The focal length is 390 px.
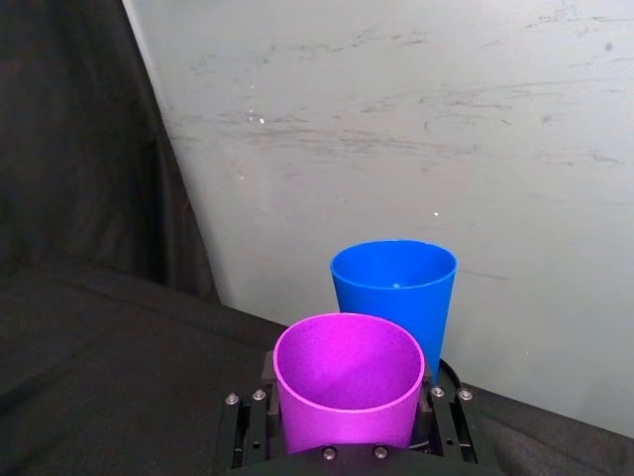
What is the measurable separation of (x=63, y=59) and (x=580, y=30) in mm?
765

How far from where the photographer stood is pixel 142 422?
352mm

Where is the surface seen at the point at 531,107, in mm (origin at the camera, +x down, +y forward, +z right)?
(-154, 454, 252)

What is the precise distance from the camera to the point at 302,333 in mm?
149

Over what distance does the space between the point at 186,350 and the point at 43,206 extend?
0.46 m

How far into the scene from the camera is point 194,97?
2.563 feet

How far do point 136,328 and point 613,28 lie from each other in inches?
24.47

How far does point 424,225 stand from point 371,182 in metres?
0.11

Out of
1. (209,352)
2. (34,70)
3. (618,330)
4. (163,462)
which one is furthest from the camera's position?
(34,70)

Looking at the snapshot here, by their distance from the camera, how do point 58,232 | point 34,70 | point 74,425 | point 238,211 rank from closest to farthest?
point 74,425 < point 34,70 < point 58,232 < point 238,211

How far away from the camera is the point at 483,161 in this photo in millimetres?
511

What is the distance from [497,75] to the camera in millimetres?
460

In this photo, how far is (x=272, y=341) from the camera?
43.3 centimetres

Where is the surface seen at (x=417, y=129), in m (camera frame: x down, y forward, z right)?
(-0.153, 0.545, 0.142)

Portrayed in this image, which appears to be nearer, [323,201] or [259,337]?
[259,337]

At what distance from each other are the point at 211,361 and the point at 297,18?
495 mm

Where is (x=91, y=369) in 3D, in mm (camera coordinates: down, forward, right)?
(144, 427, -248)

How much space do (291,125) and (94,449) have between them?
0.53 m

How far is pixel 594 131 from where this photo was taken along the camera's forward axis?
0.43 meters

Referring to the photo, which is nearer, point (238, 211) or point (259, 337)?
point (259, 337)

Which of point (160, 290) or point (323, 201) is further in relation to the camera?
point (323, 201)

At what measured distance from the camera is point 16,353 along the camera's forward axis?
0.47m

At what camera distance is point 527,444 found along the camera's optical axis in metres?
0.28
